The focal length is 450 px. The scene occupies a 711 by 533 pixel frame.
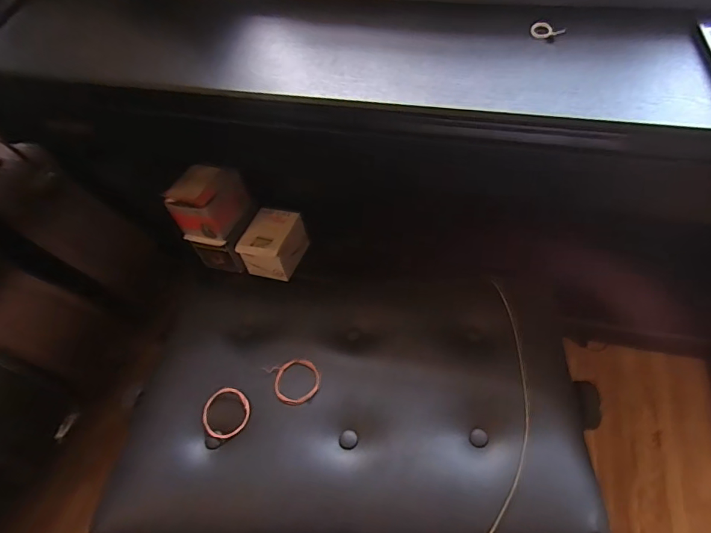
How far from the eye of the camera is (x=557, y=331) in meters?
0.602

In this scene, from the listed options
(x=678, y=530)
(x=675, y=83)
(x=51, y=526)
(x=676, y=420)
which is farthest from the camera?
(x=51, y=526)

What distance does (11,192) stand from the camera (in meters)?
1.017

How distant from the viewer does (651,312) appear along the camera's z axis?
1046 mm

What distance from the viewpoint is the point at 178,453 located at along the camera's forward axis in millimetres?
541

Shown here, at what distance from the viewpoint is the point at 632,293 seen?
1049 mm

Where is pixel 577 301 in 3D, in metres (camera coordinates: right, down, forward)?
(0.568, 0.090, 1.103)

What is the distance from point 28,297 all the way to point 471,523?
108.1 cm

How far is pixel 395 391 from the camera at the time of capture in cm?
55.8

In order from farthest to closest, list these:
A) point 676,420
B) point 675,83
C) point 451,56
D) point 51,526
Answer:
point 51,526
point 676,420
point 451,56
point 675,83

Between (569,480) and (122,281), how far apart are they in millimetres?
1166

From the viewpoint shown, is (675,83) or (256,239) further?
(256,239)

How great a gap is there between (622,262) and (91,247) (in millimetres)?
1306

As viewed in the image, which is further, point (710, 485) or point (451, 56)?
point (710, 485)

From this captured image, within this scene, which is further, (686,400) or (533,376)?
(686,400)

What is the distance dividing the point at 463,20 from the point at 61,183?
0.957 m

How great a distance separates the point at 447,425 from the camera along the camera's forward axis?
52.3 centimetres

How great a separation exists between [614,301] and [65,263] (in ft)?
4.405

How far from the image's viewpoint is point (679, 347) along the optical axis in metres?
1.038

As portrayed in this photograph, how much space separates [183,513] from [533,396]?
1.367ft

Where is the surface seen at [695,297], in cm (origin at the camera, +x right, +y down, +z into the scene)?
(79.1, 7.2, 98.3)

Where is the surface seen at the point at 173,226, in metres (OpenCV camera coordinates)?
(-0.492, -0.110, 1.287)

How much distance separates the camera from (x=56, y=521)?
43.29 inches
